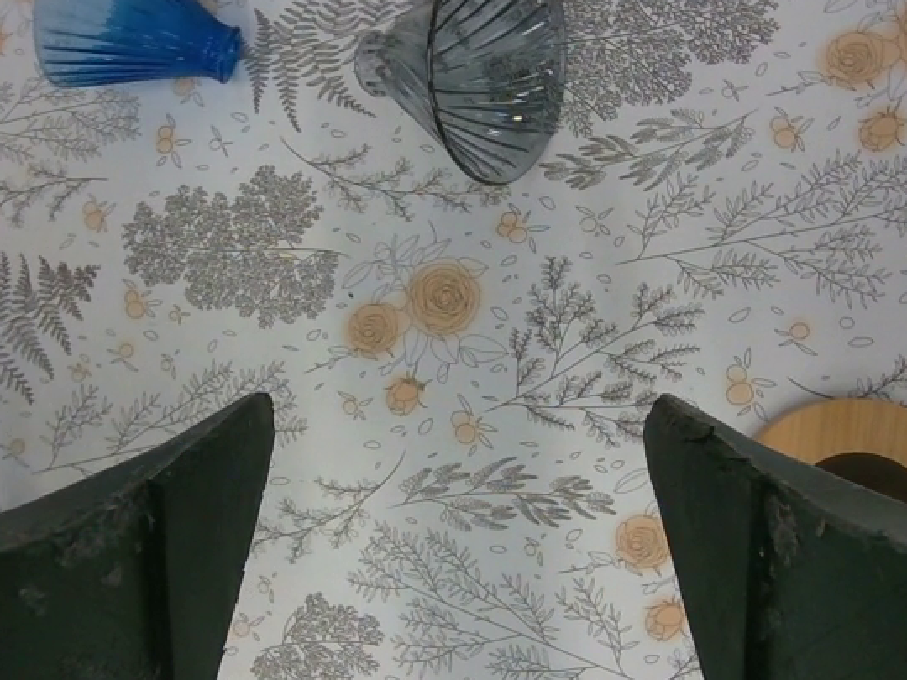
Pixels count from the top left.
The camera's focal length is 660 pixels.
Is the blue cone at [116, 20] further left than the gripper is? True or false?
true
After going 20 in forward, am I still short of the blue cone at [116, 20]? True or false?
false
